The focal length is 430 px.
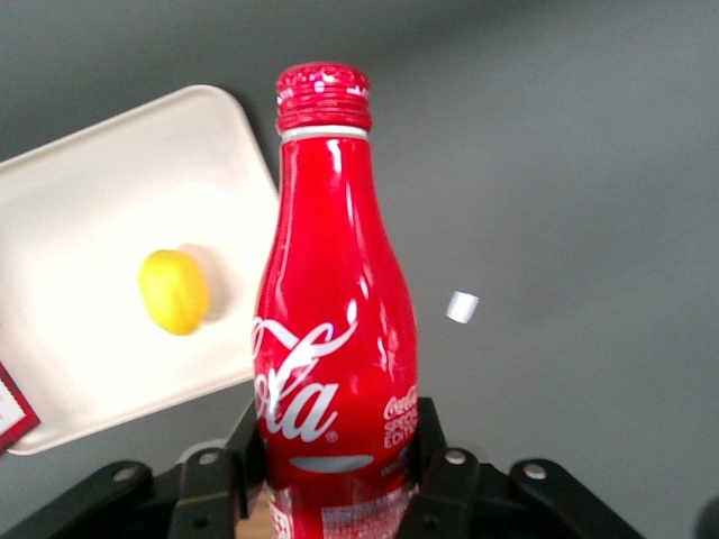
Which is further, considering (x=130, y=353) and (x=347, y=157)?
(x=130, y=353)

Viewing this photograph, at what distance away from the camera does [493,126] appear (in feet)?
1.271

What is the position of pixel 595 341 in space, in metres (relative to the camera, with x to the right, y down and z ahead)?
(0.239, 0.075, 0.445)

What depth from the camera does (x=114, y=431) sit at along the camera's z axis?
460mm

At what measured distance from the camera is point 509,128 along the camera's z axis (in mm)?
388

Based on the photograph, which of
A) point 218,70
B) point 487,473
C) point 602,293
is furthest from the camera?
point 602,293

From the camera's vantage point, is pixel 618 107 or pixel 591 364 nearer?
pixel 618 107

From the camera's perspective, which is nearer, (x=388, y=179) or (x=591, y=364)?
(x=388, y=179)

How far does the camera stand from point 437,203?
0.404 metres

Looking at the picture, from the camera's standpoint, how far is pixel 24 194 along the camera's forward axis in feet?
1.285

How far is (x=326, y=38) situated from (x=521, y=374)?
375 mm

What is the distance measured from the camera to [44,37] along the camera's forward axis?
0.359m

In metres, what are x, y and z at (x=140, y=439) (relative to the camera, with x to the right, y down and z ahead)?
(-0.241, 0.183, 0.463)

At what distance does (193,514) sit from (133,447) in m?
0.467

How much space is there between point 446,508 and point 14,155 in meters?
0.470

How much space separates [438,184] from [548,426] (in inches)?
11.49

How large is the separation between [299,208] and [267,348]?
0.128 ft

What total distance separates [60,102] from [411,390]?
414 mm

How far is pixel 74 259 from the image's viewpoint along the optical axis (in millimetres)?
409

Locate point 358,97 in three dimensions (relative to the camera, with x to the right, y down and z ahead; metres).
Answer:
(-0.002, -0.049, 0.123)

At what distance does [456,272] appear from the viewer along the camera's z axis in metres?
0.421

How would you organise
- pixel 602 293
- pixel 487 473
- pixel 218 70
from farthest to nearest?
pixel 602 293
pixel 218 70
pixel 487 473

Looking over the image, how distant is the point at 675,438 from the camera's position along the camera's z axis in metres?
0.480
